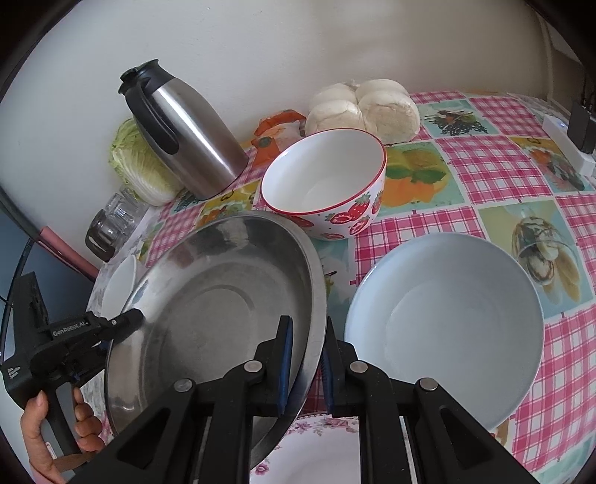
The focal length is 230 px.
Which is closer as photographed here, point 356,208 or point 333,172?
point 356,208

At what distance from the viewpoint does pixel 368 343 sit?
0.117m

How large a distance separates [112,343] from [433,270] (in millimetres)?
289

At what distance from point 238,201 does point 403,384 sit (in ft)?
1.001

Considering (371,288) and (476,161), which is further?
(476,161)

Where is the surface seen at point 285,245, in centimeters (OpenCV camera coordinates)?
(-1.2, -1.2, 16.2)

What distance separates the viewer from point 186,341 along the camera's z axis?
0.585 ft

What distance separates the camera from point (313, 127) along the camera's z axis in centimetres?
24.1

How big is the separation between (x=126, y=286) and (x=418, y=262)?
1.277ft

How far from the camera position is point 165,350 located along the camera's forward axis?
18.4 centimetres

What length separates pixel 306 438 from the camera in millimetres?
123

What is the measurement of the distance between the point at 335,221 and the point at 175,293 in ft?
0.579

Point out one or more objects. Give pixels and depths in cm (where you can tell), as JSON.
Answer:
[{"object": "steel thermos jug", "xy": [186, 137], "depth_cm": 27.7}, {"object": "power strip", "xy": [566, 142]}, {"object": "pale blue bowl", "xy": [443, 327], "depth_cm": 11.9}, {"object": "orange packet", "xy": [276, 134], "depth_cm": 29.7}, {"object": "strawberry-patterned bowl", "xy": [323, 178], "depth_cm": 24.0}, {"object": "floral plate", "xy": [320, 446], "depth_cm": 12.0}]

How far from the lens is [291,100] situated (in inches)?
15.20

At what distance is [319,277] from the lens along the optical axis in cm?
12.5

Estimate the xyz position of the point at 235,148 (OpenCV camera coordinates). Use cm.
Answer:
(-11.6, -19.8, 35.1)

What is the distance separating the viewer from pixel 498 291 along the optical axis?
9.8 cm

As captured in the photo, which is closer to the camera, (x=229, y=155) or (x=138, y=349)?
(x=138, y=349)
